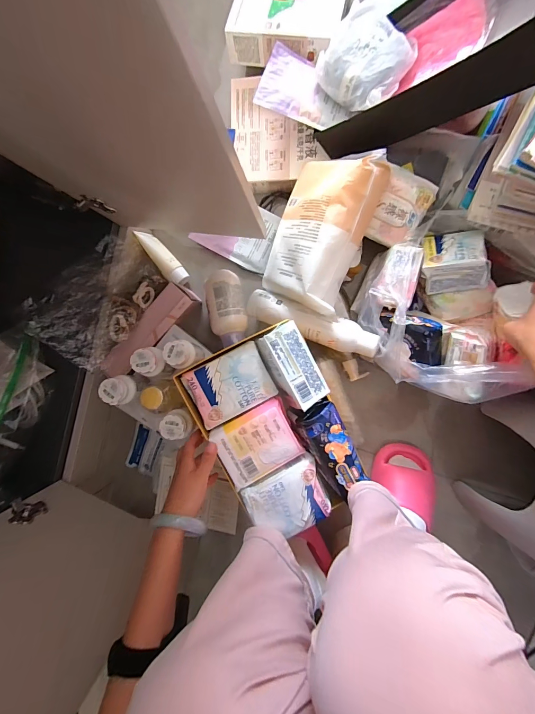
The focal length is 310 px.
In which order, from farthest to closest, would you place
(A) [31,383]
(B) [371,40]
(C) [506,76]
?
(A) [31,383] → (B) [371,40] → (C) [506,76]

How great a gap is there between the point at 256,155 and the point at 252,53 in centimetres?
16.3

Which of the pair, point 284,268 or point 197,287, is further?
point 197,287

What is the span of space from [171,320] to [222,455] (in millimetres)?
292

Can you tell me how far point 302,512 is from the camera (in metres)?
0.47

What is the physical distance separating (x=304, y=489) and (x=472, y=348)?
0.33m

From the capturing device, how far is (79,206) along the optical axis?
1.643 feet

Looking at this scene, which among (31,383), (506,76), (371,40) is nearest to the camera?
(506,76)

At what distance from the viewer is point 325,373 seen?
0.61 metres

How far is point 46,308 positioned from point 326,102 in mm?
598

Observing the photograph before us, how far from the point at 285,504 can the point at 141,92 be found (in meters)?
0.65

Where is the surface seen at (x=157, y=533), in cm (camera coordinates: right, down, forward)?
(-13.6, 21.7, 38.7)

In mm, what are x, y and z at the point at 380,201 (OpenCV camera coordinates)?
(184, -253, 512)

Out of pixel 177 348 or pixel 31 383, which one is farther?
pixel 31 383

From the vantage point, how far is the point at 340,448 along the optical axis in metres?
0.47

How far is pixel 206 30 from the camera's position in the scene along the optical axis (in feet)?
2.22

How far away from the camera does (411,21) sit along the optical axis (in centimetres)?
49.4

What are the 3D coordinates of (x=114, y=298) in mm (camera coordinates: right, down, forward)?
(-301, -115, 615)

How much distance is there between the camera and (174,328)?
2.090 feet

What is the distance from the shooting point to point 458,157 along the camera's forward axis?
515 mm

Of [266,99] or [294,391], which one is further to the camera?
[266,99]

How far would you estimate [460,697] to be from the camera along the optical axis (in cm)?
15.4

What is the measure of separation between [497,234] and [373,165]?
21.9 cm
